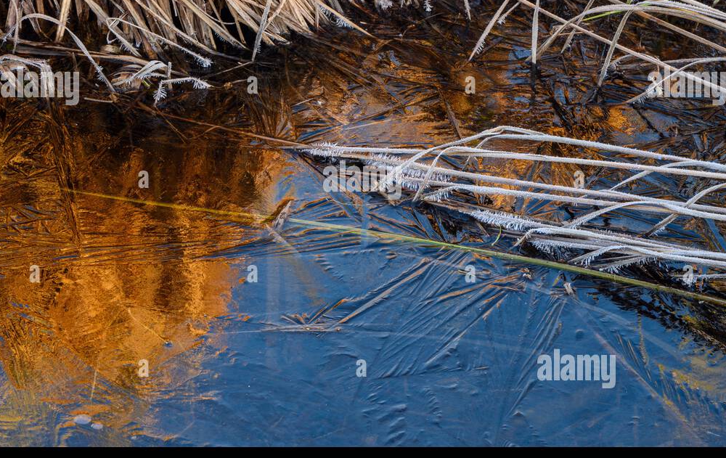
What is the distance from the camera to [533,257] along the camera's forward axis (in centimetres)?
247

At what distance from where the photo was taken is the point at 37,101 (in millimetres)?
3212

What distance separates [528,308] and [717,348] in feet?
1.71

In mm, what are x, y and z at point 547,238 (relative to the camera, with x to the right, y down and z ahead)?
(582, 30, 2466)

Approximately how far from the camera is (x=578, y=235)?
2392 millimetres

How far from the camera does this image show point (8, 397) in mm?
2035

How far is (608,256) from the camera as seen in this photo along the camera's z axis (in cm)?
243

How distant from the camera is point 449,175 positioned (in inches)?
108

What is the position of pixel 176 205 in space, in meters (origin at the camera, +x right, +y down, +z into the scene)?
(-0.65, -0.08, 2.70)

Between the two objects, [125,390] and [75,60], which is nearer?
[125,390]

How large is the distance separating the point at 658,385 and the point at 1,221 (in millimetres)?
2094

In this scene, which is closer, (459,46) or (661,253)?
(661,253)

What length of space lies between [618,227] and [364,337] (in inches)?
37.1

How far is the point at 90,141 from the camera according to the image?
118 inches

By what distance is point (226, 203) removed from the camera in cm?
271

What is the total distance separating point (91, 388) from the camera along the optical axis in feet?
6.77

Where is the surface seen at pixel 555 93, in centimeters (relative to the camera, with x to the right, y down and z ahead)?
(81, -57, 328)

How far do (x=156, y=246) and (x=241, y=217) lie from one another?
0.99 feet

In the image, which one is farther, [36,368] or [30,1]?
[30,1]

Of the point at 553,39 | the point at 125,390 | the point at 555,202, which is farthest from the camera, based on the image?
the point at 553,39

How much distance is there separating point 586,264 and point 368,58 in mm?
1556

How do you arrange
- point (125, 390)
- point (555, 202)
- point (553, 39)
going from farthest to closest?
point (553, 39)
point (555, 202)
point (125, 390)
